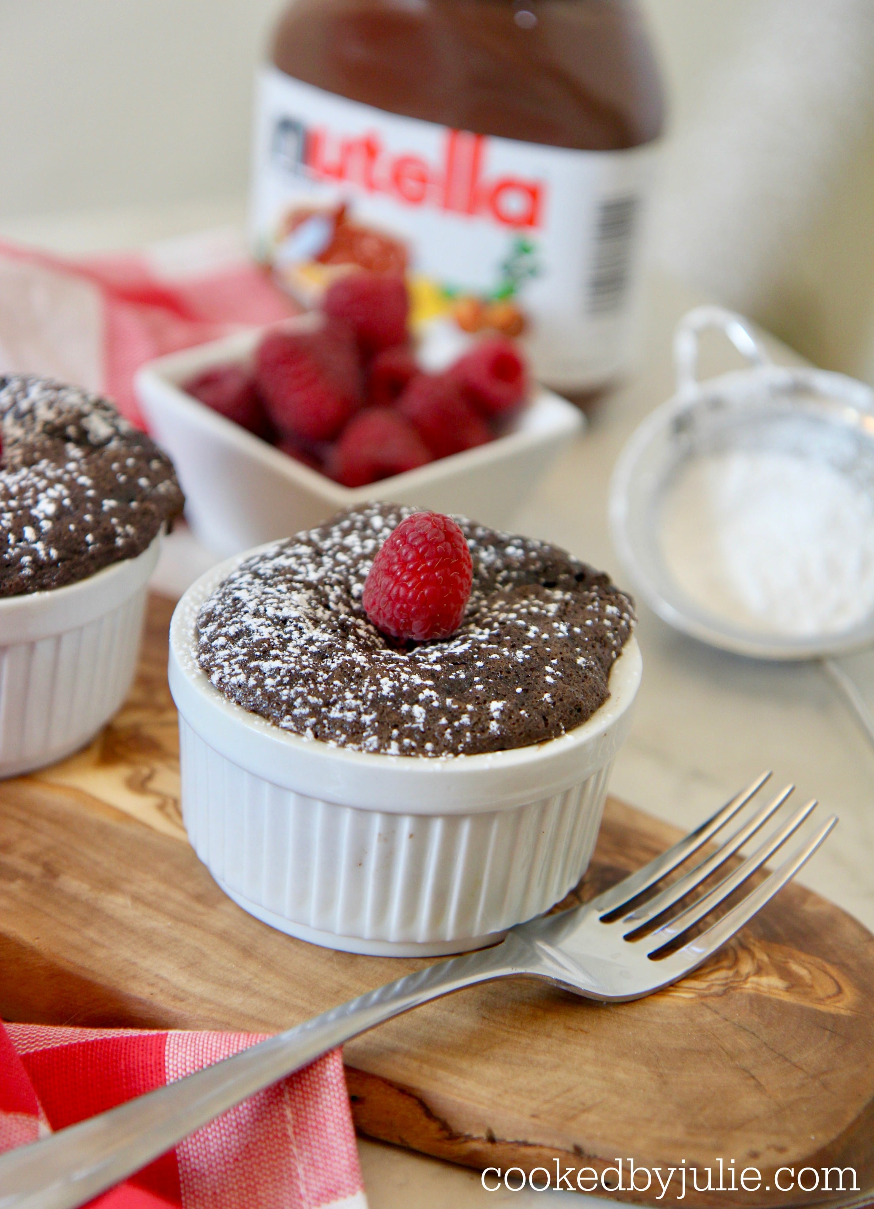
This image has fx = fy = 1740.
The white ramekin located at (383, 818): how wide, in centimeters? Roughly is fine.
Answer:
~8 cm
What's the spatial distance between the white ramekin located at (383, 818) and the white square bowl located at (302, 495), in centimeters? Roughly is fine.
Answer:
~14 cm
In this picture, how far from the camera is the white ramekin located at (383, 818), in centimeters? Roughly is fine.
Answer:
~32 cm
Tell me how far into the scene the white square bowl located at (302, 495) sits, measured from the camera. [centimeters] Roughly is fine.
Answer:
~44 cm
